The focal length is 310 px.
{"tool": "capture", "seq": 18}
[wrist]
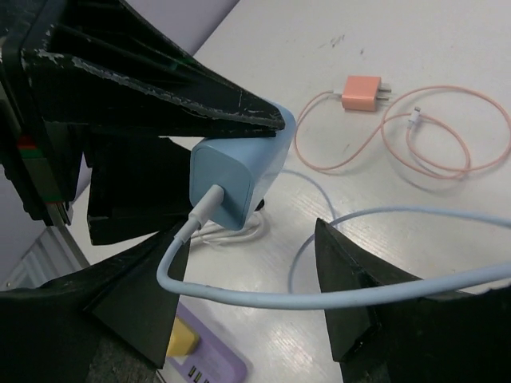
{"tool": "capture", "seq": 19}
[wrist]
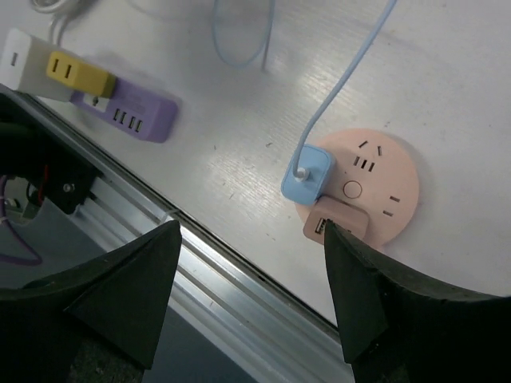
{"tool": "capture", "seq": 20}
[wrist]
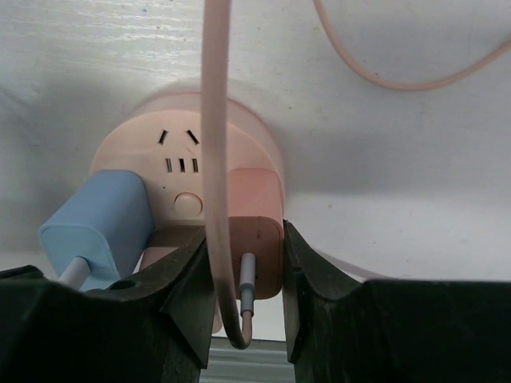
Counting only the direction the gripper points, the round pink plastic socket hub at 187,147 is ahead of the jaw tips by 0.025 m.
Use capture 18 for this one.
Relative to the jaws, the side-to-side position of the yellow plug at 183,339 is 0.081 m left.
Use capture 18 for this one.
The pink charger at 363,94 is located 0.319 m from the end effector's fingertips.
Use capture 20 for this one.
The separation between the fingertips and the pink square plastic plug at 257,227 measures 0.031 m.
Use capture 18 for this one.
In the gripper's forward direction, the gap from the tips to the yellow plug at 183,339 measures 0.011 m.
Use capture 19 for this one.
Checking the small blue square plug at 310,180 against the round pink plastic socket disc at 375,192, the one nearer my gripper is the small blue square plug.
